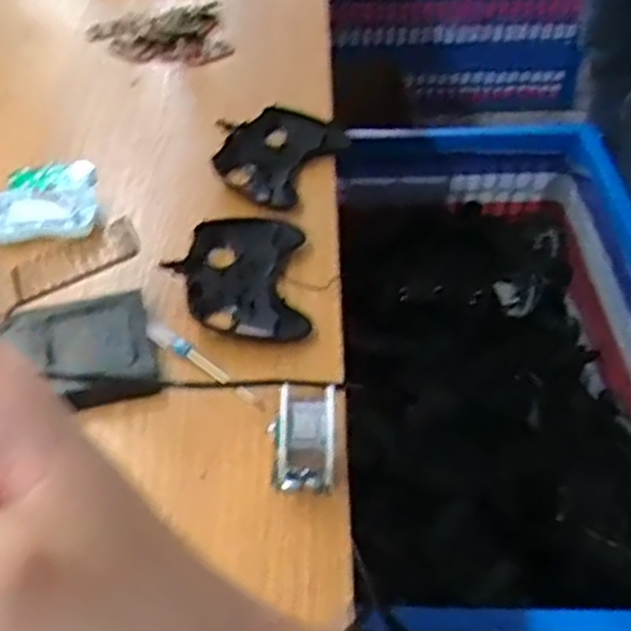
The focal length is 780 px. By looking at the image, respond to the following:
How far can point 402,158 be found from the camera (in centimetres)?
135.5

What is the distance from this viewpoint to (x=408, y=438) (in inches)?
43.15

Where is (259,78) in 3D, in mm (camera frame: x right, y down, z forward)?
(-64, -265, 863)

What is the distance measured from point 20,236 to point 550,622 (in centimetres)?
58.5

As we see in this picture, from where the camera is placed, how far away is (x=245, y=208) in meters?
0.644

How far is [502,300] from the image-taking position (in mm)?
1323

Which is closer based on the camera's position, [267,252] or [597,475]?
[267,252]

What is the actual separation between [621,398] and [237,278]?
773 mm

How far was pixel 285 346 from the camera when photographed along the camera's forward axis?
1.783 ft

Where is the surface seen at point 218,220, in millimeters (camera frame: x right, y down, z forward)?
(-77, -75, 609)

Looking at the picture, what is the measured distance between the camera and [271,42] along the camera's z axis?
2.835 feet

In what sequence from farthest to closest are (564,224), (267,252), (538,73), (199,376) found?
(538,73) > (564,224) > (267,252) > (199,376)

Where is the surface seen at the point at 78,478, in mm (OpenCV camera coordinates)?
(-45, 31, 146)

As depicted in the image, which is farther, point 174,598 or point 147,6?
point 147,6

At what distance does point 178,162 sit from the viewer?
0.669 m

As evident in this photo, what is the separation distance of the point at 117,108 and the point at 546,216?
0.883m

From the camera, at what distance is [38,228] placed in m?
0.612

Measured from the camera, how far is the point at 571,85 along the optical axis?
7.327 feet

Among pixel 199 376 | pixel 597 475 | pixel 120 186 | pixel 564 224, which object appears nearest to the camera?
pixel 199 376

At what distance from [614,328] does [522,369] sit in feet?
0.512

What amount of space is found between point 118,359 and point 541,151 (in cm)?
104.7

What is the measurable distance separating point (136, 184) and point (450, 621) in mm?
491

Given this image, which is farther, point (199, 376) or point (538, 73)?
point (538, 73)
